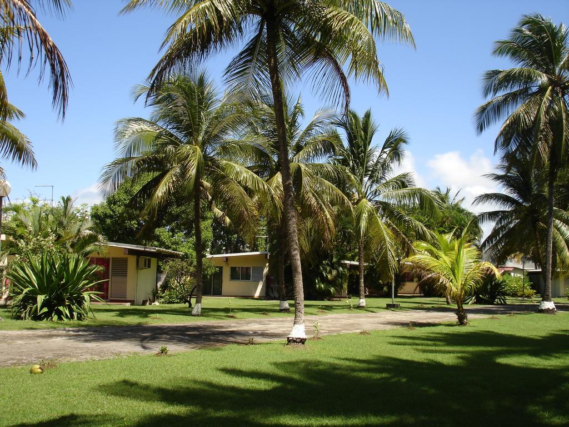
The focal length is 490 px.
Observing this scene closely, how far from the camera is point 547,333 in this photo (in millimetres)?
13445

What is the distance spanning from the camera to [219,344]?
35.5ft

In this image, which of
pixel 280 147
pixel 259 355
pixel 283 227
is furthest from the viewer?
pixel 283 227

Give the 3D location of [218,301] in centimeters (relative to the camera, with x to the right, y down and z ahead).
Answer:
(-388, 516, 2906)

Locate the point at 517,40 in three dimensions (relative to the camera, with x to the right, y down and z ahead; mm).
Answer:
(9924, -7363, 21031)

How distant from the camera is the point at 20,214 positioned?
60.8ft

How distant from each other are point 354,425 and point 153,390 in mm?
2761

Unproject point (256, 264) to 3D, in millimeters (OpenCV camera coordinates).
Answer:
(-1931, 3608, 34594)

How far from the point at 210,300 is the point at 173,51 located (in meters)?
21.2

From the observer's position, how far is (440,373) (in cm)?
787

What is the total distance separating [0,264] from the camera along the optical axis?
19.3 m

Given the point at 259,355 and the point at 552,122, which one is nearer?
the point at 259,355

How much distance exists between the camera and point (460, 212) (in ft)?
136

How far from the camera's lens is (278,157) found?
2031 centimetres

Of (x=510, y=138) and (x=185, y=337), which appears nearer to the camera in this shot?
(x=185, y=337)

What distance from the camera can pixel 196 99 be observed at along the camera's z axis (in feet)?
53.5

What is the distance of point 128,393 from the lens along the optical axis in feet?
20.4

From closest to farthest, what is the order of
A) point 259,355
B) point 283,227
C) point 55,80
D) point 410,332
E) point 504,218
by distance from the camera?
point 55,80 < point 259,355 < point 410,332 < point 283,227 < point 504,218

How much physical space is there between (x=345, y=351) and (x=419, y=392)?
139 inches

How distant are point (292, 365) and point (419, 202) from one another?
14.7 m

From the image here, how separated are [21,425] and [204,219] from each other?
29.3 m

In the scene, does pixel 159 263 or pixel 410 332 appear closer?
pixel 410 332

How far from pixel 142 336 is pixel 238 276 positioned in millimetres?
23329
